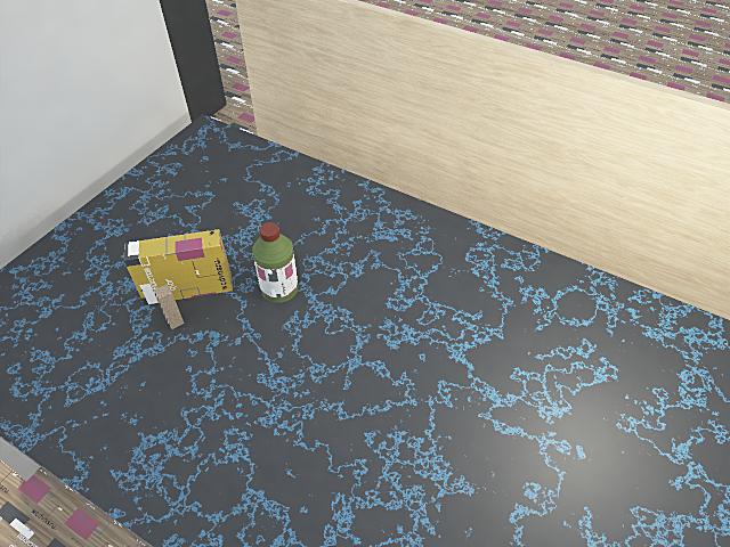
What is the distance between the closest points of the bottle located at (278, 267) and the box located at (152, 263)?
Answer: 5 cm
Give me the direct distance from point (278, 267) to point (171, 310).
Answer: 18 cm
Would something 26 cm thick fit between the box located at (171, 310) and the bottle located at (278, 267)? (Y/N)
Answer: N
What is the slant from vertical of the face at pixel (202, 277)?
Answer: 0 degrees
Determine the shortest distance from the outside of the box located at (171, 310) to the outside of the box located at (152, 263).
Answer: 3 cm
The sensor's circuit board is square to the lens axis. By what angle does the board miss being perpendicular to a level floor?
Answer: 50 degrees
